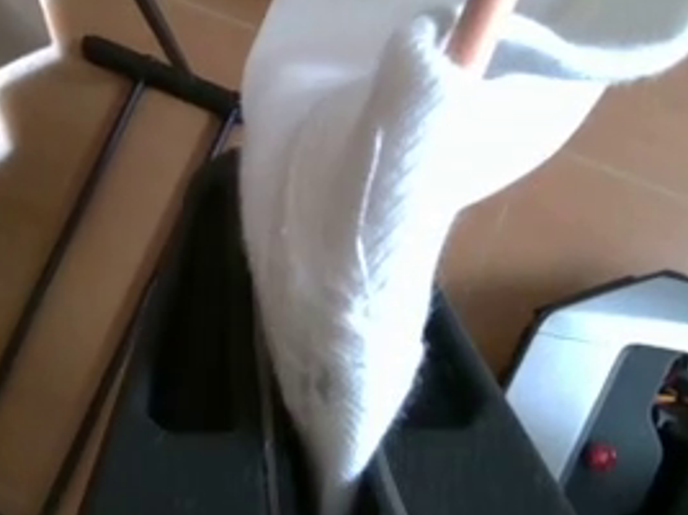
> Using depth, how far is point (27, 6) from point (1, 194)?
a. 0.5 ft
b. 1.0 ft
b
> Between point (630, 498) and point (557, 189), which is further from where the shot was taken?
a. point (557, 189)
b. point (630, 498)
a
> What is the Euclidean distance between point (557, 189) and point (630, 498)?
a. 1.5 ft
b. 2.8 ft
a
